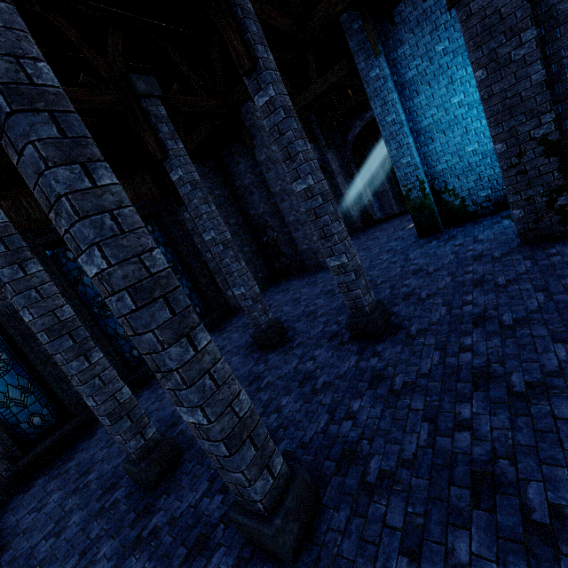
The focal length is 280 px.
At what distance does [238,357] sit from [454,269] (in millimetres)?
6349

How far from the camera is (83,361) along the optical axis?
449cm

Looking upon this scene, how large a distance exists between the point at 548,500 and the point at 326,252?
4.40 meters

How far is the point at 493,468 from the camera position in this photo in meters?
2.85

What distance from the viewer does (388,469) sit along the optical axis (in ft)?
10.9

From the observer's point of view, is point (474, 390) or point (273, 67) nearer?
point (474, 390)

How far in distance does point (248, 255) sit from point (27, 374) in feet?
31.4

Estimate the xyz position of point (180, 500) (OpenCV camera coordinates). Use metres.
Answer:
(-1.57, 3.30, 4.31)

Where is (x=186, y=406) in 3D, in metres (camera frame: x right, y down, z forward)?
(-0.91, 1.14, 2.65)

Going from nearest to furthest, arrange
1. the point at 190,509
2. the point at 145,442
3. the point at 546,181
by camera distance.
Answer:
1. the point at 190,509
2. the point at 145,442
3. the point at 546,181

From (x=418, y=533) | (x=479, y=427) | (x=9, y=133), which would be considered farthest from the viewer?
(x=479, y=427)

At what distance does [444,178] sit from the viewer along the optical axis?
9.92 meters

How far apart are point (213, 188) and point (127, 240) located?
12481mm

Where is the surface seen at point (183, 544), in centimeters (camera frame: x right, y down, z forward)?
(-129, 333, 363)

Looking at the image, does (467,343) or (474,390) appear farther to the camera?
(467,343)

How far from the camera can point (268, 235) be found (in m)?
14.9

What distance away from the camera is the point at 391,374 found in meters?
4.74

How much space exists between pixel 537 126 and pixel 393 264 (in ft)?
16.1

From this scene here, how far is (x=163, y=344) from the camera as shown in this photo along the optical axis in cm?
245

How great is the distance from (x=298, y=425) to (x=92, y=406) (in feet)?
11.1

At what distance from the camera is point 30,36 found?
2203mm

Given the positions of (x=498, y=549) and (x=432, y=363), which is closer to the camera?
(x=498, y=549)

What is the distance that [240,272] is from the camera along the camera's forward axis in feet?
24.7
